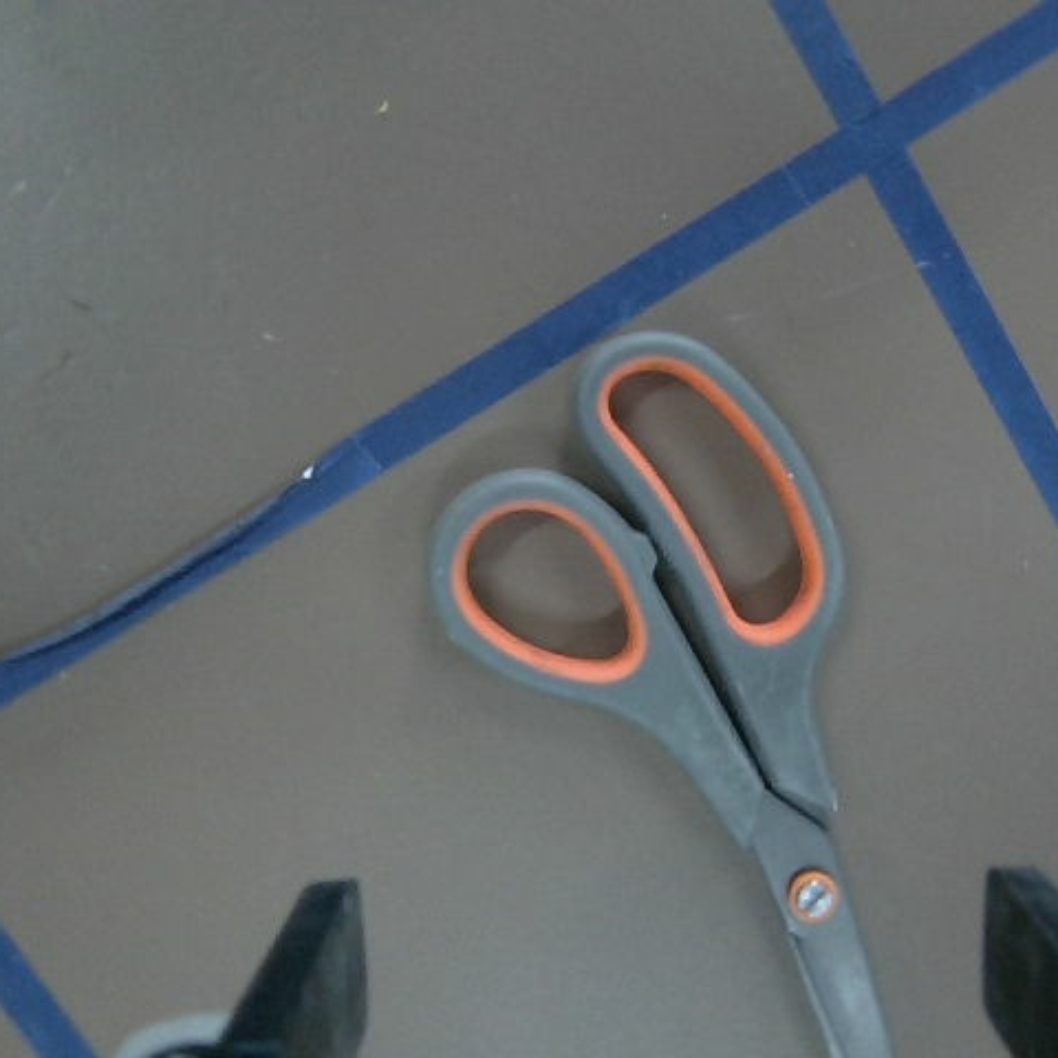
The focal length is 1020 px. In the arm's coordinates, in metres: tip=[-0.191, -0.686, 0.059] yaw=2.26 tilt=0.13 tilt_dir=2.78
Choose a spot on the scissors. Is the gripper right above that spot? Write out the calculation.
Scissors: at (721, 688)
Where the gripper would land: (618, 794)
Error right in the image ≈ 0.020 m
Error up in the image ≈ 0.023 m
Image right, in the arm's axes = (cos(yaw), sin(yaw)) = (cos(2.26), sin(2.26)) = (-0.636, 0.772)
Image up, in the arm's axes = (-sin(yaw), cos(yaw)) = (-0.772, -0.636)
Move = error right × image right + error up × image up = 0.020 × (-0.636, 0.772) + 0.023 × (-0.772, -0.636) = (-0.030, 0.001) m
Target = tip + move = (-0.191, -0.686) + (-0.030, 0.001) = (-0.221, -0.685) m
Distance to move = √((-0.030)² + 0.001²) = 0.030 m
Lined up (within 0.02 m)? 0.030 ≥ 0.02, so no
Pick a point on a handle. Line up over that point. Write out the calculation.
Handle: at (759, 660)
Where the gripper would land: (618, 794)
Error right in the image ≈ 0.027 m
Error up in the image ≈ 0.030 m
Image right, in the arm's axes = (cos(yaw), sin(yaw)) = (cos(2.26), sin(2.26)) = (-0.636, 0.772)
Image up, in the arm's axes = (-sin(yaw), cos(yaw)) = (-0.772, -0.636)
Move = error right × image right + error up × image up = 0.027 × (-0.636, 0.772) + 0.030 × (-0.772, -0.636) = (-0.040, 0.002) m
Target = tip + move = (-0.191, -0.686) + (-0.040, 0.002) = (-0.231, -0.684) m
Distance to move = √((-0.040)² + 0.002²) = 0.040 m
Lined up before moving (within 0.02 m)? 0.040 ≥ 0.02, so no
